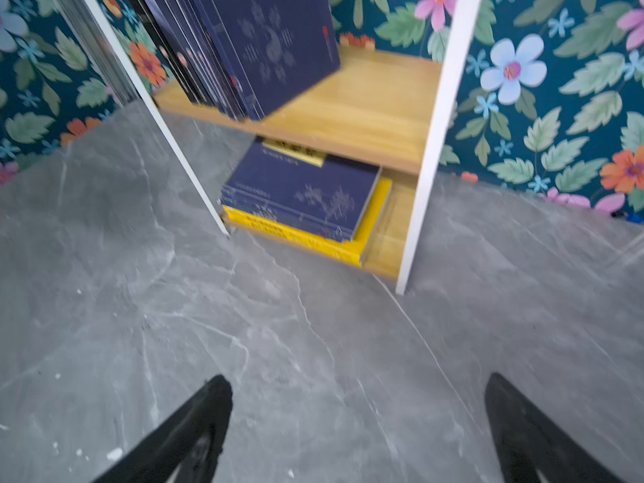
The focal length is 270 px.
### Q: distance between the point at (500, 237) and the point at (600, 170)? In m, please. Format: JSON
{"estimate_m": 0.215}

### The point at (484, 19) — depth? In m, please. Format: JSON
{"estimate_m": 0.350}

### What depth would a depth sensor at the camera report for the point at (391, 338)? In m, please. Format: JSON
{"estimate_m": 0.341}

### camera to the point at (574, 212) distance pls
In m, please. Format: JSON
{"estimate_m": 0.432}

